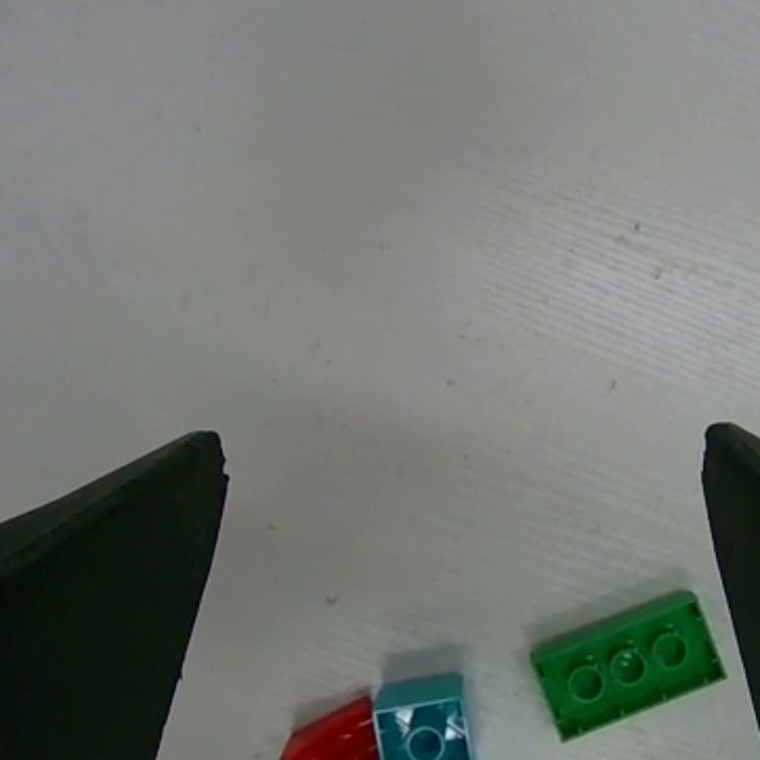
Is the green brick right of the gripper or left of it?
From what I can see, right.
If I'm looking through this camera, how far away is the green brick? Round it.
Its depth is about 12 in.
